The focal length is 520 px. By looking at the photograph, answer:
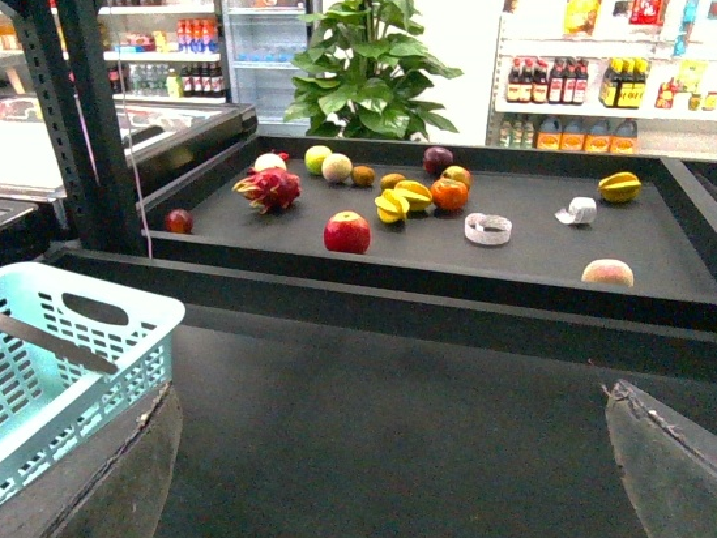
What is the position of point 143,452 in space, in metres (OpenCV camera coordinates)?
(-0.035, 0.030, 0.082)

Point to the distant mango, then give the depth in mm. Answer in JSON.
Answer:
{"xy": [621, 188], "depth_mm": 1251}

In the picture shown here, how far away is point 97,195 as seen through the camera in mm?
903

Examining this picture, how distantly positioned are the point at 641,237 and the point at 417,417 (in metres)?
0.740

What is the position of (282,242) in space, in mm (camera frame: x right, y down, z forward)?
(-160, -56, 1092)

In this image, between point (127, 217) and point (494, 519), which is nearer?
point (494, 519)

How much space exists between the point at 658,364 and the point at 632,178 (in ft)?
2.222

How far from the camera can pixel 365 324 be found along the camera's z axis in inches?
32.32

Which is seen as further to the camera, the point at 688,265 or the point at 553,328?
the point at 688,265

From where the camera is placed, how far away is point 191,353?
0.777 metres

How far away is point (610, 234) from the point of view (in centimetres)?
113.0

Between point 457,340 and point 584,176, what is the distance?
856 mm

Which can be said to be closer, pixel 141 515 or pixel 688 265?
pixel 141 515

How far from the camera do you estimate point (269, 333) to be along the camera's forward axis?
0.818 metres

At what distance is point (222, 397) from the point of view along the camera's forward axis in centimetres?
69.3

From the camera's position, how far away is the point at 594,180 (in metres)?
1.405

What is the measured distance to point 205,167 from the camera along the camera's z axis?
4.300 feet

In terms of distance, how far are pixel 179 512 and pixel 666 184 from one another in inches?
50.78
